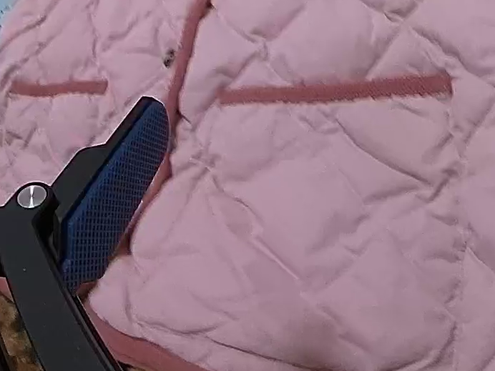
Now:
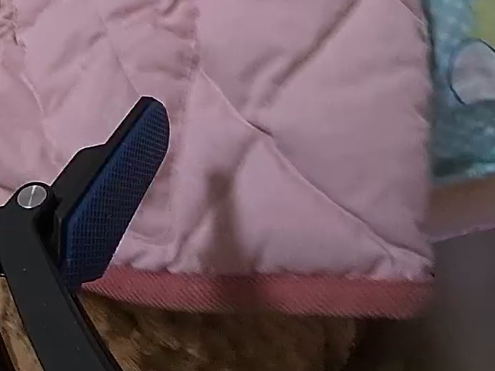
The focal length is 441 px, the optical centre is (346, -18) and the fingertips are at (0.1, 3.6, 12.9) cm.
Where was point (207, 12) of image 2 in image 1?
[477, 205]
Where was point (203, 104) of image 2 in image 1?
[485, 284]
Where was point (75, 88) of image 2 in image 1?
[347, 269]
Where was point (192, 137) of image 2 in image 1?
[481, 312]
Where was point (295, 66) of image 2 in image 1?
out of view
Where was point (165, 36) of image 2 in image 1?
[437, 225]
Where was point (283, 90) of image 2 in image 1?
out of view
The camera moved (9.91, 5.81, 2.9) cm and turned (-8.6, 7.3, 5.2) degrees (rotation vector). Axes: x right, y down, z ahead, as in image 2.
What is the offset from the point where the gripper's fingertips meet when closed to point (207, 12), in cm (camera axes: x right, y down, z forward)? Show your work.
Match in image 1: (477, 205)
Lens distortion: too large to triangulate
Depth by eye ≈ 16.5 cm
Right of the camera ≈ -5.4 cm
Down from the camera ≈ 1.2 cm
Offset = (right, down, depth) − fingertips = (-5.4, 1.2, 16.5) − (0.1, 3.6, 12.9) = (-5.5, -2.4, 3.6) cm
Is that point where the fingertips would close? no
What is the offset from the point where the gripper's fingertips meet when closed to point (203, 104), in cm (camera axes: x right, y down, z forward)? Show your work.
Match in image 1: (485, 284)
Lens distortion: too large to triangulate
Depth by eye ≈ 14.3 cm
Right of the camera ≈ -4.9 cm
Down from the camera ≈ 4.2 cm
Offset = (right, down, depth) − fingertips = (-4.9, 4.2, 14.3) − (0.1, 3.6, 12.9) = (-5.0, 0.6, 1.4) cm
Is that point where the fingertips would close? no
